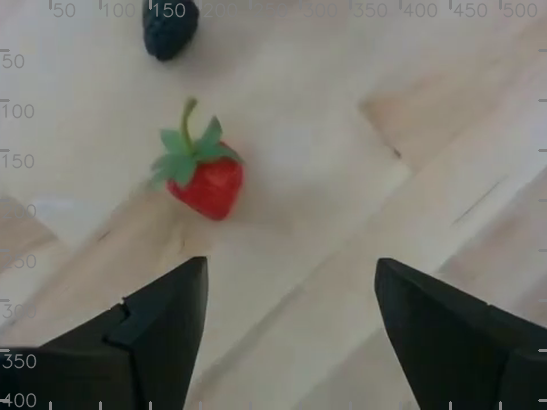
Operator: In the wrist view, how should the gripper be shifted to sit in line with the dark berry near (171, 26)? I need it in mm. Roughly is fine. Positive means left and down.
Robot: (45, -74)
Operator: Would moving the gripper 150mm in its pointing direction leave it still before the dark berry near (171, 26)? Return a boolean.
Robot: false
